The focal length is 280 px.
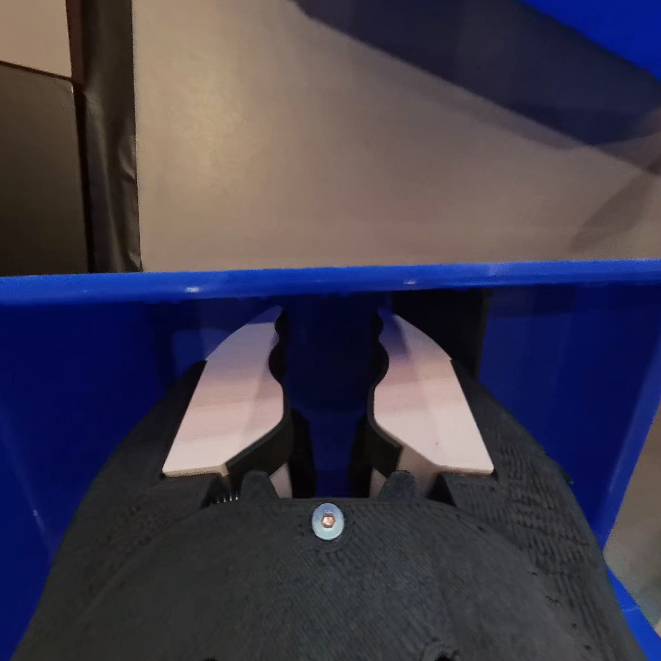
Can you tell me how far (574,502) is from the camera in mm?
56

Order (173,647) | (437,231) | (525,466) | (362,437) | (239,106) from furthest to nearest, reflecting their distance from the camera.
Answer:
(362,437) → (437,231) → (239,106) → (525,466) → (173,647)

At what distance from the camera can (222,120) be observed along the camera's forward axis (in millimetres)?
128

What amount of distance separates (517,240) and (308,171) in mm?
131

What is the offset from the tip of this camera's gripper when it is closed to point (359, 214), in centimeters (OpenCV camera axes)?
(1.6, -5.3, 0.6)

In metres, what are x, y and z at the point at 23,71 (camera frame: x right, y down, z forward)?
(-0.124, -0.105, 0.112)

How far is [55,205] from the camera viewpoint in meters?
0.126

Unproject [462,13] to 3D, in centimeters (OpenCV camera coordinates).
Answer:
(6.2, -15.0, 13.1)

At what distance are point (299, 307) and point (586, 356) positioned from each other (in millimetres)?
192

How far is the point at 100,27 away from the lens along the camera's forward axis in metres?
0.112

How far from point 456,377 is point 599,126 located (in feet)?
0.614

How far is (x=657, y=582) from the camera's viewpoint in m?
0.320

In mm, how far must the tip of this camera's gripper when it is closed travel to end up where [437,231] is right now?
80

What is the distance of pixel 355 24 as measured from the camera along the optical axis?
12.6cm

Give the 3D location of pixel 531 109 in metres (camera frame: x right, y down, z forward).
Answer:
(0.108, -0.119, 0.149)

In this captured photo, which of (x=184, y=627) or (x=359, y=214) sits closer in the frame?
(x=184, y=627)

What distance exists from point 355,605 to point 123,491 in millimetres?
50

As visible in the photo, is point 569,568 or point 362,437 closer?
point 569,568

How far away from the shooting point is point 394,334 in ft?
0.345

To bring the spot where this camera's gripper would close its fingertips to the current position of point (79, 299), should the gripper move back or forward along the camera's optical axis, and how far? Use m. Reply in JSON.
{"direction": "back", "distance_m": 0.092}

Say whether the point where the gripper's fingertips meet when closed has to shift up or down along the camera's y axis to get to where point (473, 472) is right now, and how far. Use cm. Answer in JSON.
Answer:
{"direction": "down", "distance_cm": 4.1}

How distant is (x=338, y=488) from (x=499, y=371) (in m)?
0.141

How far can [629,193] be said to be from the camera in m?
0.173

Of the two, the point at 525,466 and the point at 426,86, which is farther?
the point at 426,86

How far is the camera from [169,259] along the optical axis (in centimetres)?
14.0

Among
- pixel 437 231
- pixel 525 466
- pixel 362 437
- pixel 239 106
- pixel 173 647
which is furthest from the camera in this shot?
pixel 362 437
